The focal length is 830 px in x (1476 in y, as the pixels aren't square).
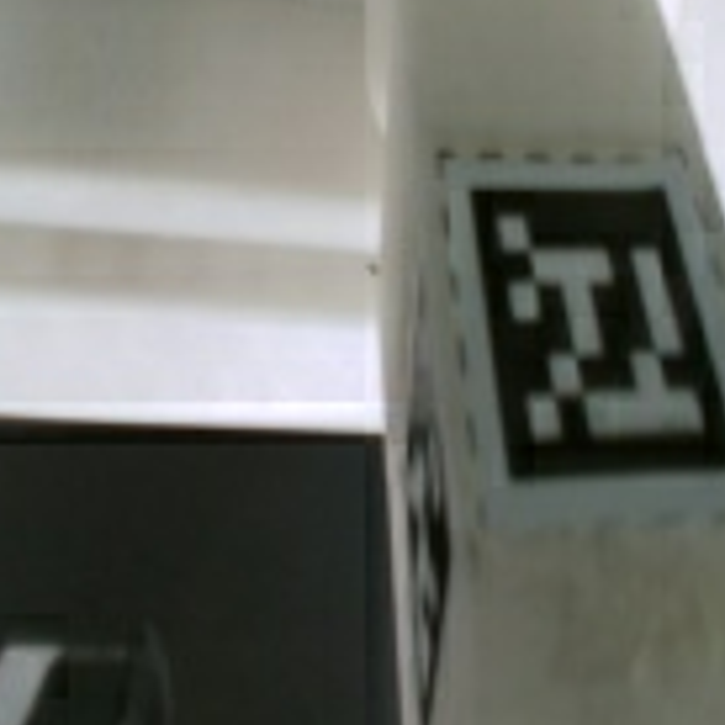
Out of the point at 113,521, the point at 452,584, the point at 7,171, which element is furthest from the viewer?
the point at 113,521

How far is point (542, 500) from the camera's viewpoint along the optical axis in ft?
0.220

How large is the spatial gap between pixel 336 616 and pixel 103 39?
14.5cm

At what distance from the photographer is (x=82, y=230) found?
0.446 feet

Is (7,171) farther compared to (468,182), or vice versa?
(7,171)

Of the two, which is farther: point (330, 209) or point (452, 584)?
point (330, 209)

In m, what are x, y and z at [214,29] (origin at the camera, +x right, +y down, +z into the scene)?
(-0.024, -0.031, 0.138)

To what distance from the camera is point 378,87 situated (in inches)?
4.42

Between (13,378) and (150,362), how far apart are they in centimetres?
2.2

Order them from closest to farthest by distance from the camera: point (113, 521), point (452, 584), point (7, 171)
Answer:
point (452, 584) → point (7, 171) → point (113, 521)

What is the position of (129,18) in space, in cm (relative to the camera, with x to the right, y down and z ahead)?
(-3.7, -3.1, 13.8)

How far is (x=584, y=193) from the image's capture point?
8.1cm

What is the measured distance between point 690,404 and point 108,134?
0.092 metres

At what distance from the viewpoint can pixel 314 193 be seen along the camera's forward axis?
0.426ft

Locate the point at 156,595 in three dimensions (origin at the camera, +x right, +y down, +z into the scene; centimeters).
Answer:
(-5.8, 3.7, 24.9)

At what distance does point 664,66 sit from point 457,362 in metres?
0.036

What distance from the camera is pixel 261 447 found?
0.214 m

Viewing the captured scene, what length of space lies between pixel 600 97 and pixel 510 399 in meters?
0.028

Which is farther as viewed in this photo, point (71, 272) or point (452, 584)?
point (71, 272)

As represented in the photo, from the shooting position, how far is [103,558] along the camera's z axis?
0.238 m

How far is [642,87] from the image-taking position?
88 millimetres

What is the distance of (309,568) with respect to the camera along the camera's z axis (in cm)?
24.3
